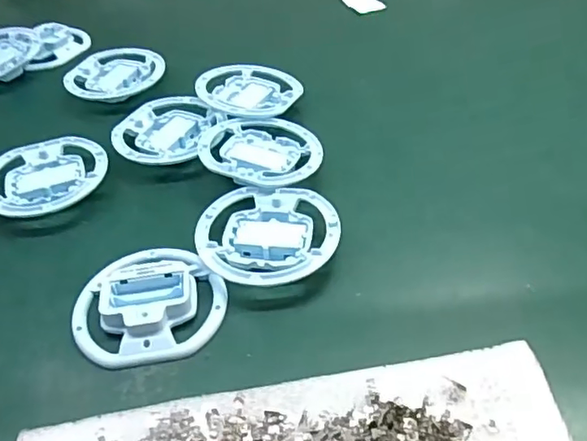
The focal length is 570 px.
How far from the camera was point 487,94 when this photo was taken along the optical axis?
658mm

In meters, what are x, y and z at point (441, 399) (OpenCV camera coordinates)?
(0.085, 0.103, 0.328)

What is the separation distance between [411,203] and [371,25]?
20.27 inches

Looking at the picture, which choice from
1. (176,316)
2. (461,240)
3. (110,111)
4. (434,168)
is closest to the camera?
(176,316)

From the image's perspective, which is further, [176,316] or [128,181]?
[128,181]

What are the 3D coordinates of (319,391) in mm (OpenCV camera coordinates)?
(16, 100, 335)

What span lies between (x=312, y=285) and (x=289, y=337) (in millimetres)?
47

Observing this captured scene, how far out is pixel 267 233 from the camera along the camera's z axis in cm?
44.1

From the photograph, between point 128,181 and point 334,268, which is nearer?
point 334,268

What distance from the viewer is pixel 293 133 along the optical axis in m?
0.537

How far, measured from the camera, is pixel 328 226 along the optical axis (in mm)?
432

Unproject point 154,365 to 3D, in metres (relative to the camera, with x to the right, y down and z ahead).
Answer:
(-0.091, 0.095, 0.374)

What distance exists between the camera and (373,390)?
33.3 cm

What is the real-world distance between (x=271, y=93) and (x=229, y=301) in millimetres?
268

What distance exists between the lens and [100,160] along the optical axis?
51.7 cm

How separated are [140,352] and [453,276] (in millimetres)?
225

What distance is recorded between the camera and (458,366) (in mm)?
346

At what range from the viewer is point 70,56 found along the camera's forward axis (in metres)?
0.723

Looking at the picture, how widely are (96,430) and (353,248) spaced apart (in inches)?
8.52

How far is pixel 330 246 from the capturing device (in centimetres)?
41.7

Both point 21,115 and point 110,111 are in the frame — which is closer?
point 110,111

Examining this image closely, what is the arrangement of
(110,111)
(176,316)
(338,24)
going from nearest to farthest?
(176,316) < (110,111) < (338,24)
